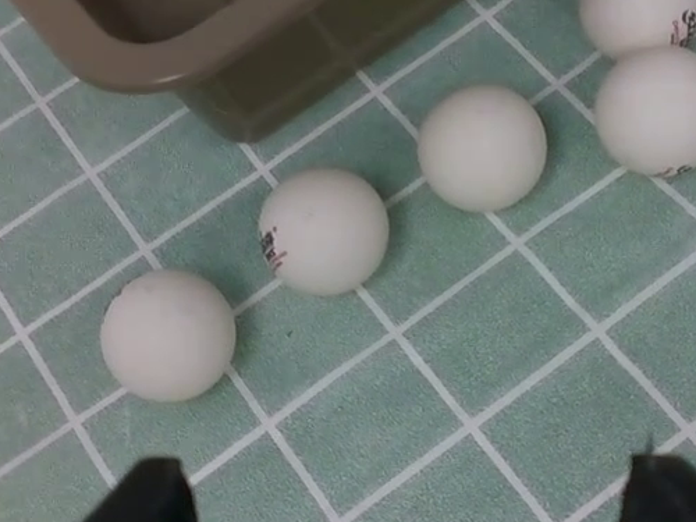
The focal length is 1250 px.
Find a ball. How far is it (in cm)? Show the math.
Position in the image: (659, 100)
Edge pixels: (662, 48), (662, 176)
Size in the image = 176 - 48 = 128 px
Physical size: about 3.8 cm
Distance = focal length * physical size / size in the image = 1250 * 3.8 / 128 = 37.1 cm
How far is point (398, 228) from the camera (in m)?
0.404
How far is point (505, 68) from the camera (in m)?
0.427
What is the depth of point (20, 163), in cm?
44.3
